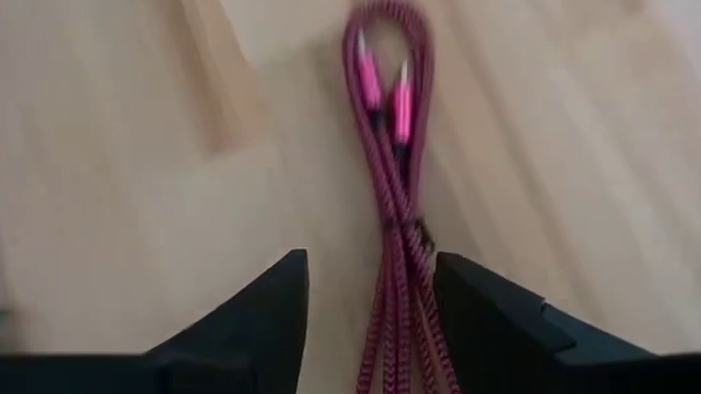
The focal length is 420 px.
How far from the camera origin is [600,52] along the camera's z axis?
148mm

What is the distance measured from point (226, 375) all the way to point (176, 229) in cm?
9.4

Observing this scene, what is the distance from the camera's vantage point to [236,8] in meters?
0.15

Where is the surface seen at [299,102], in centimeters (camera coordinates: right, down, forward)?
(-1.7, -3.2, 14.1)

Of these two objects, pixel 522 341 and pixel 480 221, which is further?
pixel 480 221

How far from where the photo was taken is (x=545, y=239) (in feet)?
0.44

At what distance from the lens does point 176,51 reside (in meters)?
0.14

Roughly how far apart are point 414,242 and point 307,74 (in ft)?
0.22

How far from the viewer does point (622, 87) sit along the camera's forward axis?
146 millimetres

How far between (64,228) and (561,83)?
0.17 m

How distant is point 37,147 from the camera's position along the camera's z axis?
0.442ft

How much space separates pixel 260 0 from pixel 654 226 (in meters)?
0.15

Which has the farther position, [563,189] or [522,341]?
[563,189]

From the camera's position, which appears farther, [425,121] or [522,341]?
[425,121]

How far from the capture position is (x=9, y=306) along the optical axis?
125 mm

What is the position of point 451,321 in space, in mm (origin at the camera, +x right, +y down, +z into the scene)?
(23, 28, 95)

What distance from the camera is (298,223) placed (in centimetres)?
13.3
